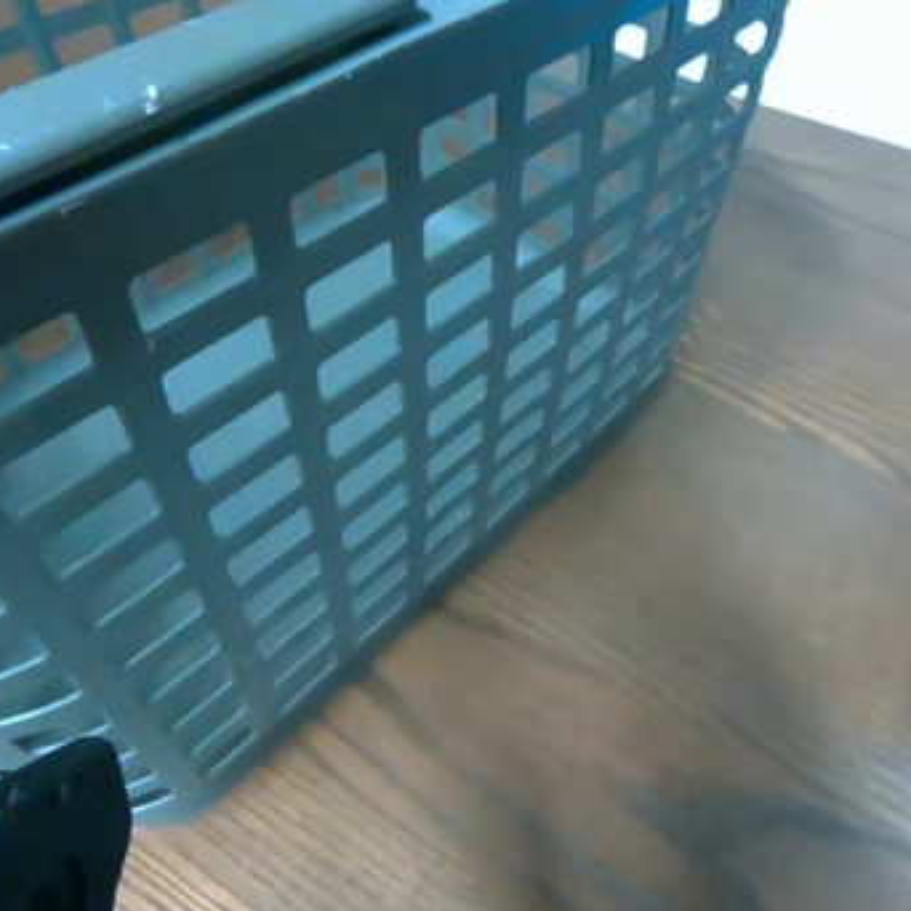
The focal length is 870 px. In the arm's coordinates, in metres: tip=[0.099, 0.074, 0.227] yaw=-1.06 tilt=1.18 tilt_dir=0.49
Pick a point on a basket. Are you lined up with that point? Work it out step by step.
Basket: at (347, 400)
Going straight down, the gripper lands: below the picture
Error right in the picture ~ -0.046 m
Error up in the picture ~ 0.124 m
Picture right, in the arm's axes = (cos(yaw), sin(yaw)) = (cos(-1.06), sin(-1.06)) = (0.489, -0.872)
Picture up, in the arm's axes = (-sin(yaw), cos(yaw)) = (0.872, 0.489)
Move = error right * picture right + error up * picture up = -0.046 * (0.489, -0.872) + 0.124 * (0.872, 0.489) = (0.086, 0.101) m
New position = tip + move = (0.099, 0.074) + (0.086, 0.101) = (0.185, 0.175) m
Distance to move = sqrt(0.086**2 + 0.101**2) = 0.133 m
Lined up (within 0.02 m)? 0.133 >= 0.02, so no
